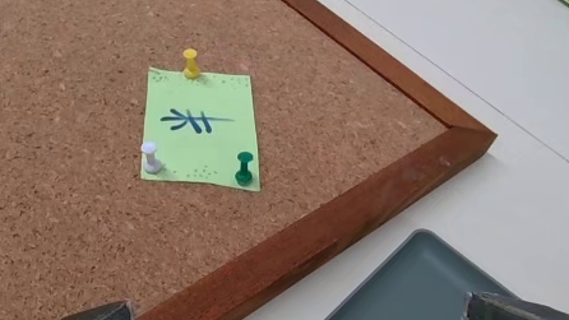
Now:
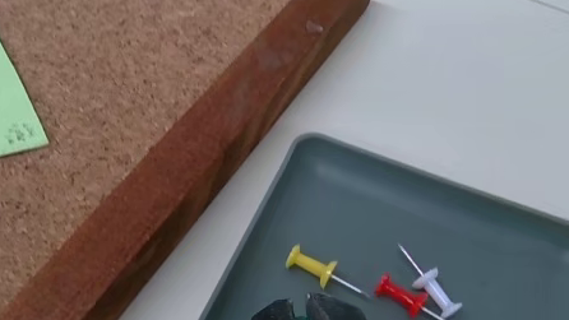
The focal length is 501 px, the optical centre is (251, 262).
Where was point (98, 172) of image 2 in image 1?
[286, 208]
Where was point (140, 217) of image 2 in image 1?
[308, 243]
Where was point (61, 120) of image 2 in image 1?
[271, 169]
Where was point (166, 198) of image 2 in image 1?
[326, 237]
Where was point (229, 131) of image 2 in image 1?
[373, 210]
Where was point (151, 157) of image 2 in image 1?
[322, 210]
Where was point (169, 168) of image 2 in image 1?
[331, 220]
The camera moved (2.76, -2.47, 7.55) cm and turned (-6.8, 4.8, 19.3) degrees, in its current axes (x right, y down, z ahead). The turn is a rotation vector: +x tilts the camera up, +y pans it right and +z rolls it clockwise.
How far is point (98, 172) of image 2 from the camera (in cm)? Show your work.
In image 1: (286, 208)
Lens distortion: small
With the camera's turn undone = (286, 208) rotated by (6.8, -4.8, -19.3) degrees = (215, 146)
Disparity in x = 215 - 98 = 117 px
Pixels from centre = 215 - 251 = -36 px
Depth = (focal length × move right - pixels from centre × move ahead) / disparity = (501 × 2.76 - (-36) × 7.55) / 117 = (1382.76 - (-271.8)) / 117 = 1654.56 / 117 = 14.1 cm
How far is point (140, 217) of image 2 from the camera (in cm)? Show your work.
In image 1: (308, 243)
Lens distortion: small
With the camera's turn undone = (308, 243) rotated by (6.8, -4.8, -19.3) degrees = (247, 173)
Disparity in x = 247 - 140 = 107 px
Pixels from centre = 247 - 251 = -4 px
Depth = (focal length × move right - pixels from centre × move ahead) / disparity = (501 × 2.76 - (-4) × 7.55) / 107 = (1382.76 - (-30.2)) / 107 = 1412.96 / 107 = 13.2 cm
